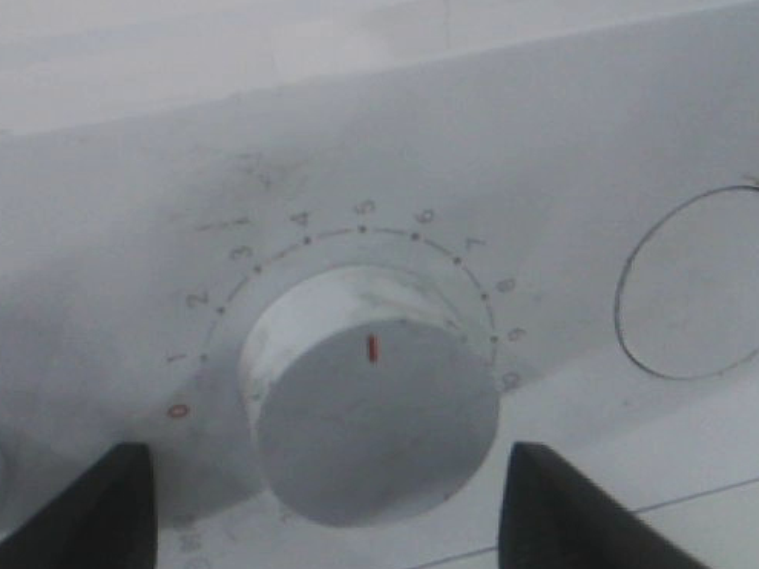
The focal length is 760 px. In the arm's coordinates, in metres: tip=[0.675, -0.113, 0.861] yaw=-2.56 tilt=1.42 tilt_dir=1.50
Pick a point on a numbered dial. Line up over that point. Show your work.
Numbered dial: pixel (370, 408)
Going straight down, the gripper lands at: (331, 498)
Offset right in the picture ≈ -0.010 m, after correcting for the viewing angle (in raw pixels, the point is right of the landing spot)
Offset up in the picture ≈ 0.017 m
Picture right, in the arm's axes = (cos(yaw), sin(yaw)) = (cos(-2.56), sin(-2.56)) = (-0.836, -0.549)
Picture up, in the arm's axes = (-sin(yaw), cos(yaw)) = (0.549, -0.836)
Move = offset right × picture right + offset up × picture up = -0.010 × (-0.836, -0.549) + 0.017 × (0.549, -0.836) = (0.018, -0.009) m
Target = tip + move = (0.675, -0.113) + (0.018, -0.009) = (0.693, -0.122) m
Length of the move = √(0.018² + (-0.009)²) = 0.02012 m
Lined up before moving (within 0.02 m)? 0.02012 ≥ 0.02, so no
